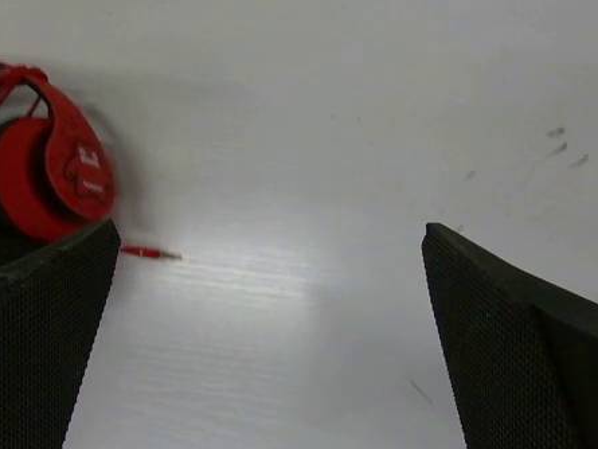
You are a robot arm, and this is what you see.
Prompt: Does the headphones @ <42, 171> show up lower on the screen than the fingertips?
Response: No.

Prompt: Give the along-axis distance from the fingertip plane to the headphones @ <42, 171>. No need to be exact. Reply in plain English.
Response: Moving straight along its axis, the tool tip reaches the level of the headphones after 11 cm.

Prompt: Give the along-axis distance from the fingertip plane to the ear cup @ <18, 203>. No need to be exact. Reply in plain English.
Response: Moving straight along its axis, the tool tip reaches the level of the ear cup @ <18, 203> after 9 cm.

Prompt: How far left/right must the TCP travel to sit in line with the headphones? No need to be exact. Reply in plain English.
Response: The horizontal offset in the image from the tool tip to the headphones is 14 cm left.

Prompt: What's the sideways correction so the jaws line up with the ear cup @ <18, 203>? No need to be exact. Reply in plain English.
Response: Taken left-right from the claw, the ear cup @ <18, 203> is located 15 cm left.

